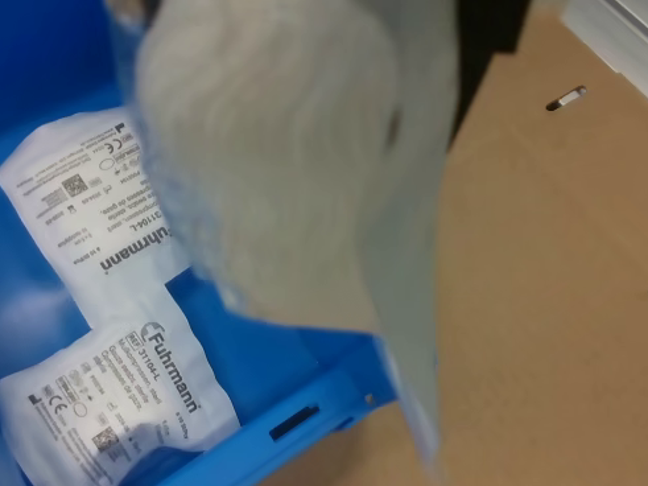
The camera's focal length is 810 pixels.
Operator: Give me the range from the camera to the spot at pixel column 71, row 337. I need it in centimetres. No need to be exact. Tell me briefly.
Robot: The range from the camera to the spot at pixel column 71, row 337 is 35cm.
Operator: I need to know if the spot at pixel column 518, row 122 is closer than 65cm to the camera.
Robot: yes
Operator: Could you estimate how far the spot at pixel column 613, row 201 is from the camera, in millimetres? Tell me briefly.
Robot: In this image, the depth of the spot at pixel column 613, row 201 is roughly 425mm.
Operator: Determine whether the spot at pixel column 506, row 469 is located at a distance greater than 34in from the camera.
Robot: no
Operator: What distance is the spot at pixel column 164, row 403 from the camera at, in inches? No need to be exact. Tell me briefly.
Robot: Looking through the camera, the spot at pixel column 164, row 403 is about 13in away.
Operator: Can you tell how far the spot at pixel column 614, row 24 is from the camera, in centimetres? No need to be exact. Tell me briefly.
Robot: The estimated depth of the spot at pixel column 614, row 24 from the camera is 49cm.
